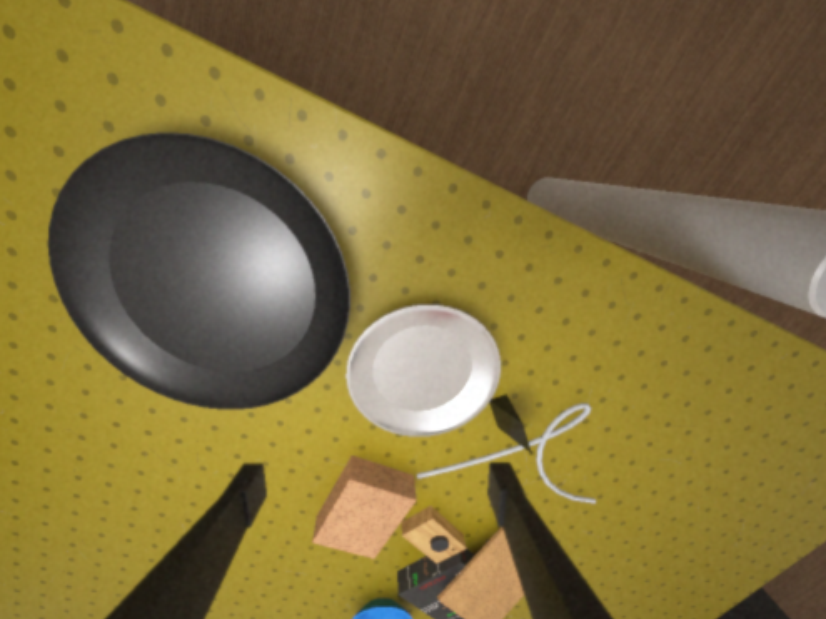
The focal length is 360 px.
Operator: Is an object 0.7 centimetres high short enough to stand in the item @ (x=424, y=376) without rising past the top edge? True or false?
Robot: True.
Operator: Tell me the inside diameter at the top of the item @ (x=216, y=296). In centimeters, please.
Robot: 23.0 centimetres.
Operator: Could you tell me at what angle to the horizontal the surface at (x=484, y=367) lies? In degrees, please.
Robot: 24°.
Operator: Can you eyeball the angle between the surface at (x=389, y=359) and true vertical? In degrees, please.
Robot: 90°.
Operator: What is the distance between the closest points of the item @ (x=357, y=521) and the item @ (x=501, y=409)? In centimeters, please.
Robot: 11.3 centimetres.
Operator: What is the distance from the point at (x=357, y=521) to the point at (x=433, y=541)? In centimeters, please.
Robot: 10.7 centimetres.
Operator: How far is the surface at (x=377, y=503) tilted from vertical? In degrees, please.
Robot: 90°.
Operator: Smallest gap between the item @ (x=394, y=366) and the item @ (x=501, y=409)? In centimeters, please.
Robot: 1.1 centimetres.
